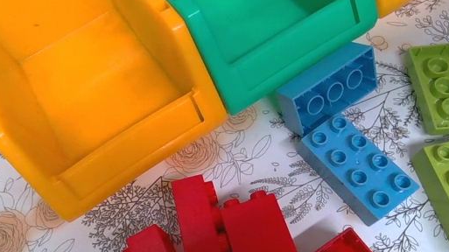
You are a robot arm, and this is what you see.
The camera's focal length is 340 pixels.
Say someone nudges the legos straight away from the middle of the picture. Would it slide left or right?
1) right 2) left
1)
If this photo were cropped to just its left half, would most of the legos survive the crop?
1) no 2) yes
1)
